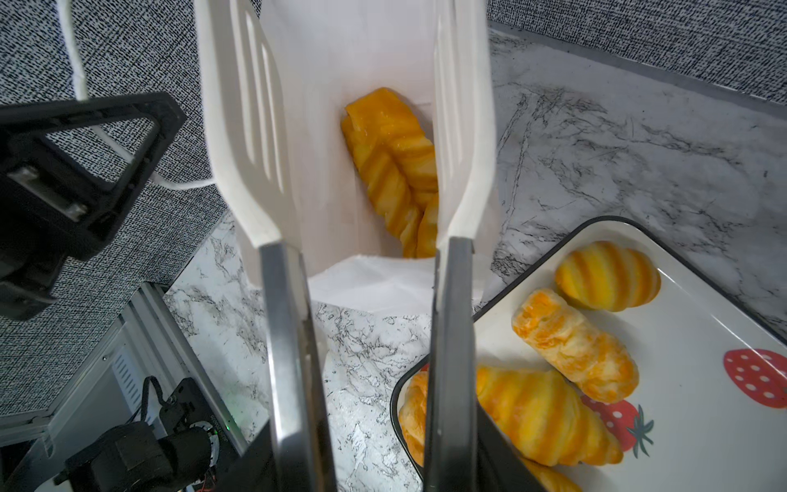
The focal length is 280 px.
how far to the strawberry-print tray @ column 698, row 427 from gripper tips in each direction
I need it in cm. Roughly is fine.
29 to the right, 18 down and 10 forward
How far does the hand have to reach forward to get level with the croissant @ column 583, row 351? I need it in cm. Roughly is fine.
13
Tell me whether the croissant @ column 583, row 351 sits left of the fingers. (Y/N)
N
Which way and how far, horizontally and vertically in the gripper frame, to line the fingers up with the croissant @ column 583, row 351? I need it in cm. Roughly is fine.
19 to the right and 12 down
